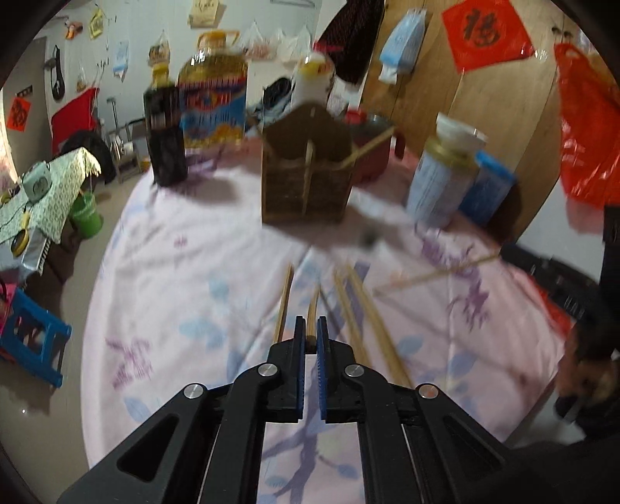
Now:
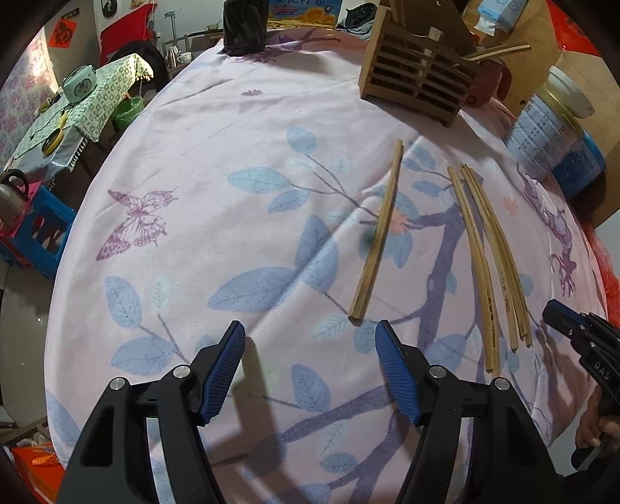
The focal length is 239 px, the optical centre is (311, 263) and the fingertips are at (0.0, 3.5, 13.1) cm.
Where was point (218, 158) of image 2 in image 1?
[169, 314]
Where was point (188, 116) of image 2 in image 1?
[141, 274]
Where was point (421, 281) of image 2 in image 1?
[307, 373]
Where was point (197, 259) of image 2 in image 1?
[174, 383]
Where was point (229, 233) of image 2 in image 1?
[188, 365]
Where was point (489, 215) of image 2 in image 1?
[370, 302]
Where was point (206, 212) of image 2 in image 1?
[172, 353]
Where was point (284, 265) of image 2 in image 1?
[221, 380]
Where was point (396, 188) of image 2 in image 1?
[284, 313]
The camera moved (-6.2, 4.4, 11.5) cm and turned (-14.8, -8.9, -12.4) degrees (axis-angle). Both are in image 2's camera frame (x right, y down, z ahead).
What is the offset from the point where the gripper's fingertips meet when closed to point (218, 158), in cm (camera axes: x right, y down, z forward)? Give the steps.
Match in image 1: (169, 314)
Lens distortion: too large to triangulate
Estimated depth ≈ 17.2 cm
Right of the camera ≈ -7.6 cm
Down from the camera ≈ -8.6 cm
Offset = (right, down, depth) − fingertips = (-7.6, -8.6, 17.2) − (0.0, 3.5, 13.1) = (-7.6, -12.1, 4.1) cm
Between the fingers? no
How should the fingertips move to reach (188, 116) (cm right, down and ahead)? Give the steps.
Match in image 1: (141, 274)
Lens distortion: too large to triangulate
Estimated depth ≈ 19.0 cm
Right of the camera ≈ -12.9 cm
Down from the camera ≈ -15.4 cm
Offset = (right, down, depth) − fingertips = (-12.9, -15.4, 19.0) − (0.0, 3.5, 13.1) = (-12.9, -18.9, 5.9) cm
Between the fingers? no
